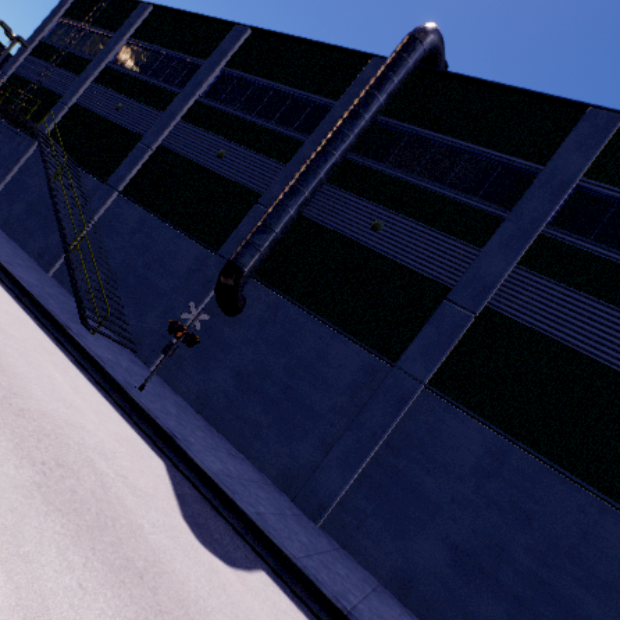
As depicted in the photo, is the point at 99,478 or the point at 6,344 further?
the point at 6,344

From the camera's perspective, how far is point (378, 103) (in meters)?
16.2

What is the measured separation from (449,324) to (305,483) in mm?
6181

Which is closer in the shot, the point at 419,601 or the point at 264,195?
the point at 419,601

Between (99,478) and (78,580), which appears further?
(99,478)

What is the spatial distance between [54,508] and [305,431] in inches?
365

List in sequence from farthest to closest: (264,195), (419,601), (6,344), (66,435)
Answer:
(264,195), (419,601), (6,344), (66,435)

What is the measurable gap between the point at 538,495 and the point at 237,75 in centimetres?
2027

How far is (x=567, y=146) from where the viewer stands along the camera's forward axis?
14.7 metres

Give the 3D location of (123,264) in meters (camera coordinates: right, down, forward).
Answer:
(-7.97, -1.89, 18.32)

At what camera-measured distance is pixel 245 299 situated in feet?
52.0

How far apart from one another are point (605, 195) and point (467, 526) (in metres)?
10.1

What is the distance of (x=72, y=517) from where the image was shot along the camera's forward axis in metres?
4.63

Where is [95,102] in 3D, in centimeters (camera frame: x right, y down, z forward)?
(-1164, -1112, 2382)

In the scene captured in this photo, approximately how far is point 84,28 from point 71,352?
25960mm

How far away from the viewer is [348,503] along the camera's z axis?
1214cm

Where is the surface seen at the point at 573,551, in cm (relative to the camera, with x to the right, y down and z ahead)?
(601, 559, 1053)

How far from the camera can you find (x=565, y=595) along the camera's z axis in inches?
402

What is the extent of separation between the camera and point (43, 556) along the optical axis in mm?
3760

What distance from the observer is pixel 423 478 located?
39.2 ft

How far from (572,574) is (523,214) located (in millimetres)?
9588

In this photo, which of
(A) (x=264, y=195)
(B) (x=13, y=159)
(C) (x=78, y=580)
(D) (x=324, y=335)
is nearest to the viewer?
(C) (x=78, y=580)

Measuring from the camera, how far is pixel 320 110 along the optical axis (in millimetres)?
18831
